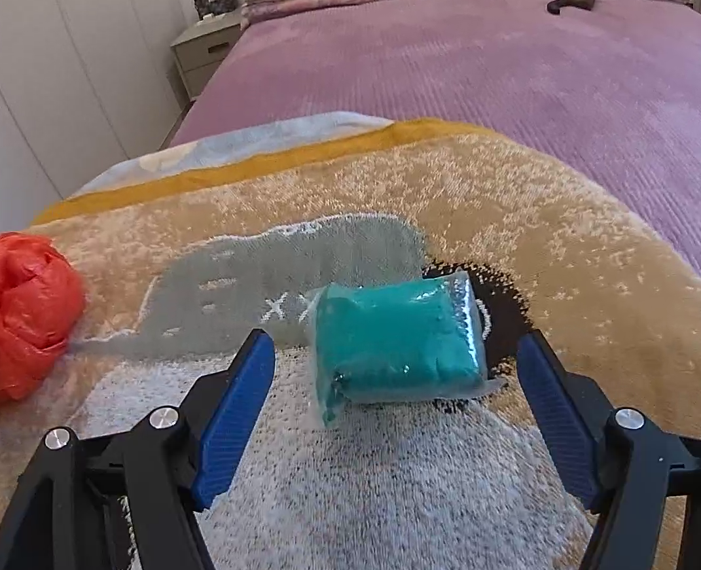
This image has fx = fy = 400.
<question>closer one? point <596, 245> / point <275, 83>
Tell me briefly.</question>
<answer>Point <596, 245>, it seems.</answer>
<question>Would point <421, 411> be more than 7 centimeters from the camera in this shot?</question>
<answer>Yes</answer>
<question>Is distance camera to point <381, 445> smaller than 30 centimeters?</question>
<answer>Yes</answer>
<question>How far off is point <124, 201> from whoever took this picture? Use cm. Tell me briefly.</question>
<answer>Estimated at 25.0 centimeters.</answer>
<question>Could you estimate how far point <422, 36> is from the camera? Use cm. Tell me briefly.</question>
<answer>Roughly 78.1 centimeters from the viewpoint.</answer>
